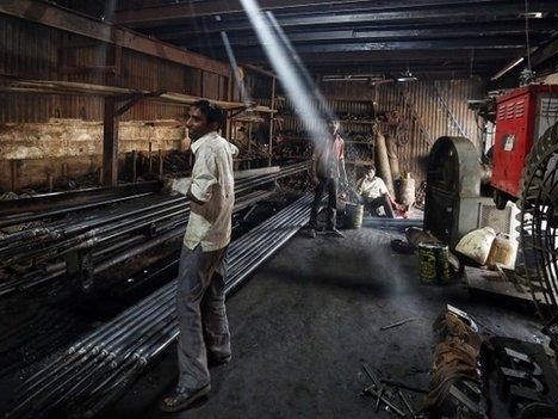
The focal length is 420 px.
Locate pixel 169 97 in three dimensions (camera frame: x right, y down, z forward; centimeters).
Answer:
(-159, -163, 620)

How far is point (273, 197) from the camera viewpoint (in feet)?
38.1

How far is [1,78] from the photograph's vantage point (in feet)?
19.3

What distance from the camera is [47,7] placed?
562 cm

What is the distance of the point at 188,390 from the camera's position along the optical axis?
3.05 meters

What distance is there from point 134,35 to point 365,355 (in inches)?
253

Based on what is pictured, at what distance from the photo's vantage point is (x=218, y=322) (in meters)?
3.56

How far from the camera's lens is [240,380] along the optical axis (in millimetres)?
3387

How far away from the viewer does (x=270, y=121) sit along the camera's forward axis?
508 inches

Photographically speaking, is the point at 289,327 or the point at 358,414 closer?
the point at 358,414

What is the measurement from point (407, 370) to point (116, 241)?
3.54 m

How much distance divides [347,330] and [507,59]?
840 centimetres

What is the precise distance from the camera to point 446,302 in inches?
205

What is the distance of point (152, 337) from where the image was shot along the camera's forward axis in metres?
3.68

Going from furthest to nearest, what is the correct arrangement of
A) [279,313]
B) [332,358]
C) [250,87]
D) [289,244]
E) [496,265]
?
[250,87] > [289,244] > [496,265] > [279,313] > [332,358]

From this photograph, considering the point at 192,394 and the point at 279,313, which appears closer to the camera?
the point at 192,394

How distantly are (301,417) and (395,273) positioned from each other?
12.0 ft

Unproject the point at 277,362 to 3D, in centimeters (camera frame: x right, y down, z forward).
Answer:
(-1, 133, 368)

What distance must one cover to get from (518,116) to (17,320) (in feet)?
17.3

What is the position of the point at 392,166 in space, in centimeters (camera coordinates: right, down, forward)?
(382, -144, 1411)

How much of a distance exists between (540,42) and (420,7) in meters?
3.03

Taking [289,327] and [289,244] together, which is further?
[289,244]

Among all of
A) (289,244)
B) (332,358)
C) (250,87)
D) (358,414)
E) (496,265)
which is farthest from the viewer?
(250,87)
